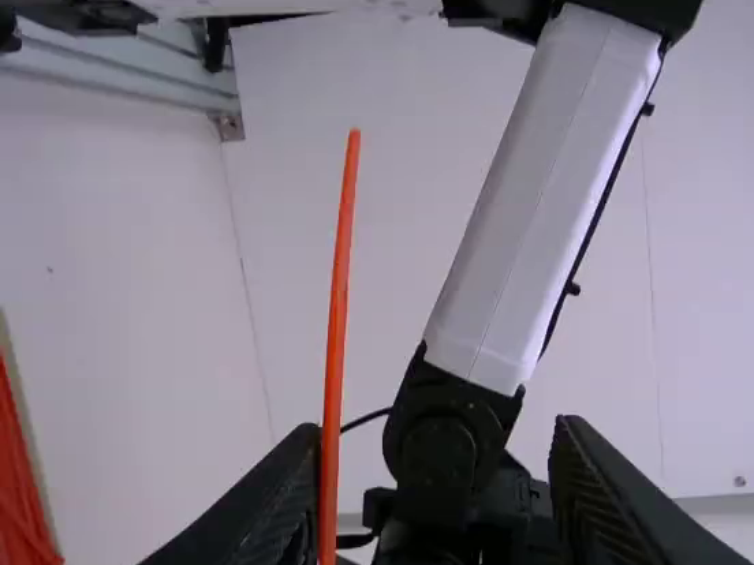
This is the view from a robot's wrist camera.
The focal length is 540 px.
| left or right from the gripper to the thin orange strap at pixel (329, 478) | Left. |
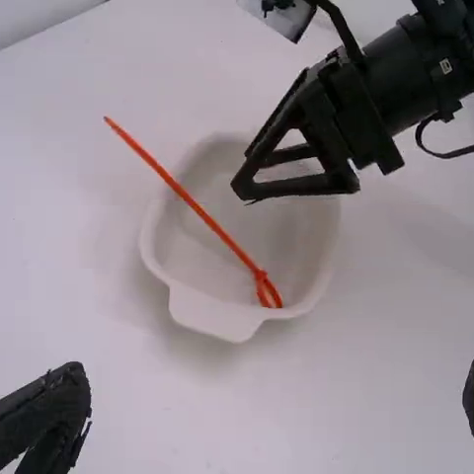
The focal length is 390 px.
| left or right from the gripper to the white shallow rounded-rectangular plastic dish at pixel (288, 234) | Right. |
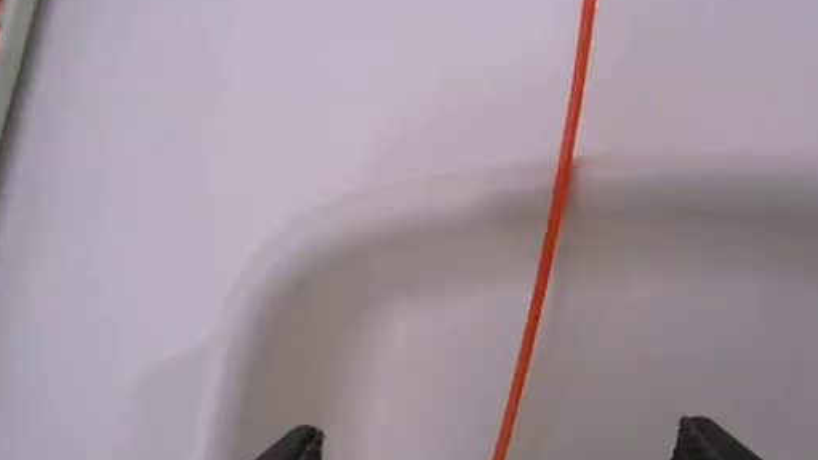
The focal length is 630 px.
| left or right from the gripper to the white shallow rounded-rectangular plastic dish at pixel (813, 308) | Right. |
